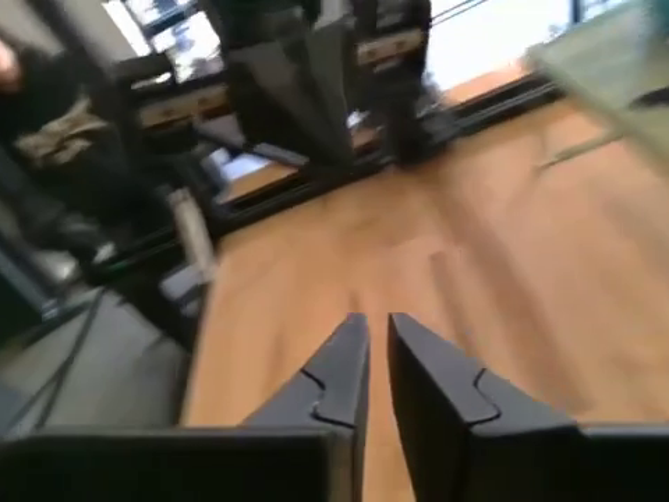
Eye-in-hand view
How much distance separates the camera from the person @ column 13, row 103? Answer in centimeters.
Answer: Relative to the camera, the person @ column 13, row 103 sits at a depth of 117.2 centimeters.
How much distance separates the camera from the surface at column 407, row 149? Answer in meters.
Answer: Seen from the camera, the surface at column 407, row 149 lies at a depth of 0.686 meters.
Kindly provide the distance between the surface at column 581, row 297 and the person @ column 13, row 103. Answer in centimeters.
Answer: The Euclidean distance from the surface at column 581, row 297 to the person @ column 13, row 103 measures 137.3 centimeters.
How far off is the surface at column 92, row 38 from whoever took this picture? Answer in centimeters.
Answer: The distance from the camera to the surface at column 92, row 38 is 57.6 centimeters.
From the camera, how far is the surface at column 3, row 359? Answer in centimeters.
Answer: Relative to the camera, the surface at column 3, row 359 sits at a depth of 255.2 centimeters.
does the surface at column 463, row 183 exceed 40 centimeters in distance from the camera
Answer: Yes
